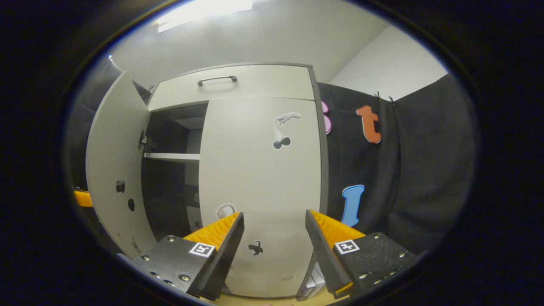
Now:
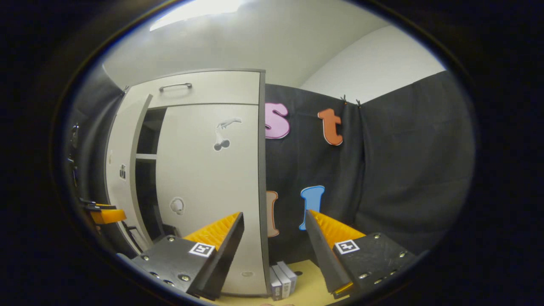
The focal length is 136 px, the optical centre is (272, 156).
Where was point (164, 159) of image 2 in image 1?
[210, 159]
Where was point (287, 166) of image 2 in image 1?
[330, 165]
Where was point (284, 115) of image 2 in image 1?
[326, 112]
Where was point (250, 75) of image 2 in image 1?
[298, 70]
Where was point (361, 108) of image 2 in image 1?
[395, 105]
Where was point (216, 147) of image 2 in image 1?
[275, 145]
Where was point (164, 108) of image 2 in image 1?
[205, 102]
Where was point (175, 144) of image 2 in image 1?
[224, 142]
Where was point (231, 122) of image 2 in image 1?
[290, 118]
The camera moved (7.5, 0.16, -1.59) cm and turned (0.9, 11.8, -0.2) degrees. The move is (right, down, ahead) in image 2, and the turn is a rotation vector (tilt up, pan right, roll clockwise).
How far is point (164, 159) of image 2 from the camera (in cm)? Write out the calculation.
Match in image 1: (210, 159)
Lens distortion: too large to triangulate
Depth ≈ 24.7 cm
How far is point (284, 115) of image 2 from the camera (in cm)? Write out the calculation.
Match in image 1: (326, 112)
Lens distortion: too large to triangulate
Depth ≈ 72.1 cm
